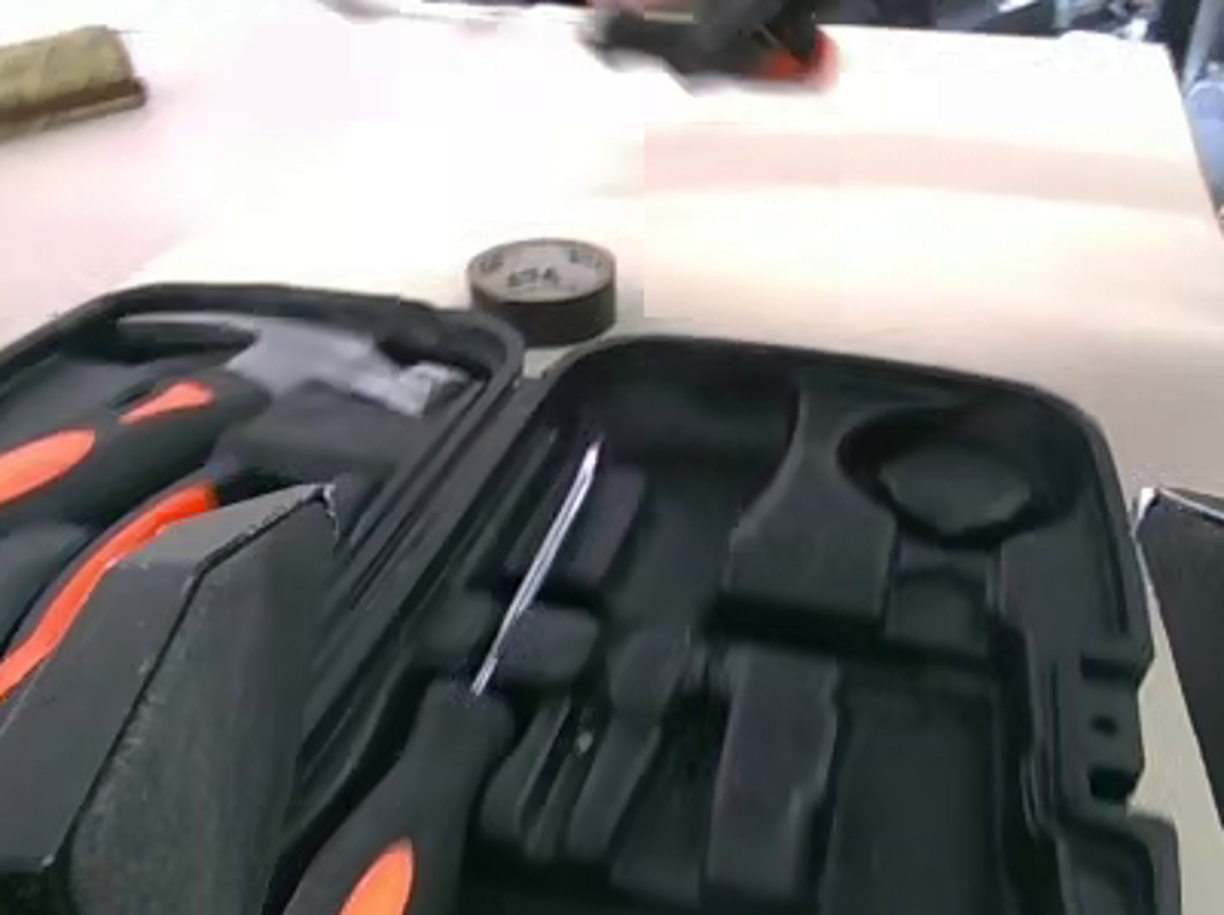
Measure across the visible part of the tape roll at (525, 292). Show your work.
True size ~ 4.7 cm
Edges: (471, 292), (615, 292)
Size in pixels = 615 - 471 = 144 px
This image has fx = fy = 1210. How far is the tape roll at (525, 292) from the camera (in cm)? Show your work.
Distance from the camera = focal length * true size / size in pixels = 1210 * 4.7 / 144 = 39.5 cm
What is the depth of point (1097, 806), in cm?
19.2
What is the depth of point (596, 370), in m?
0.324
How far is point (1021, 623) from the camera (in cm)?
23.3
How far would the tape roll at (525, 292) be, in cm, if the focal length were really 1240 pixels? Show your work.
Distance from the camera = focal length * true size / size in pixels = 1240 * 4.7 / 144 = 40.5 cm
